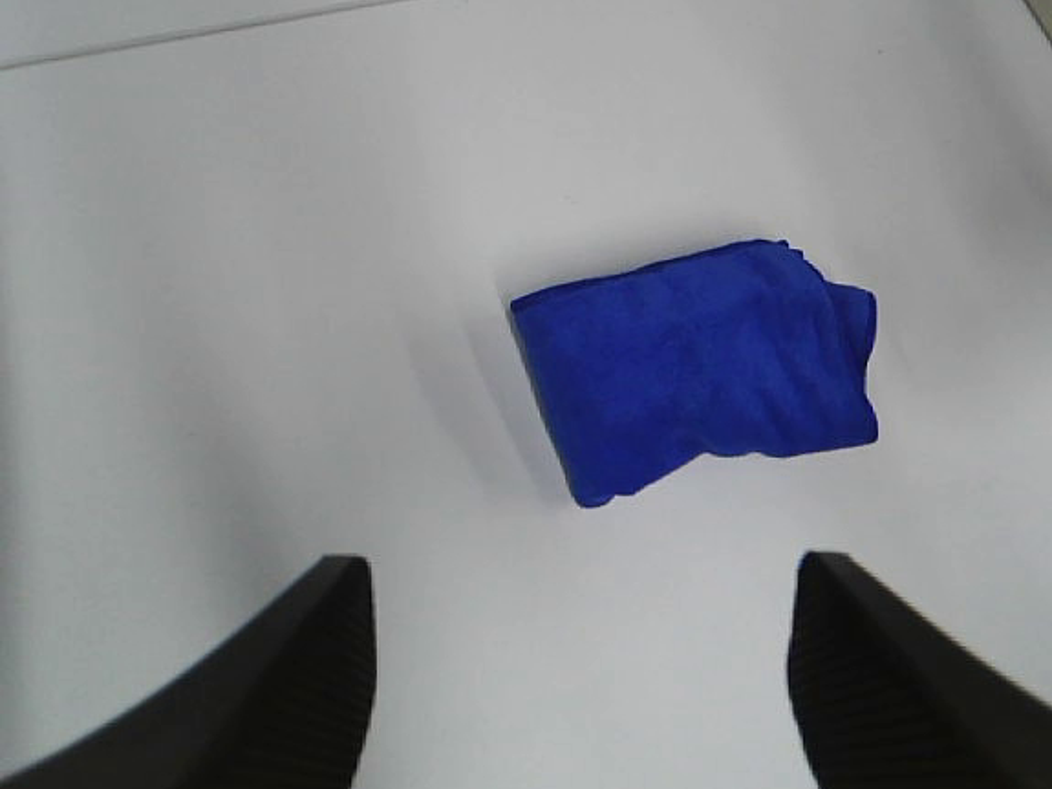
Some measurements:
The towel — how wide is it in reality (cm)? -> 10.0
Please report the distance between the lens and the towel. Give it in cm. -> 42.5
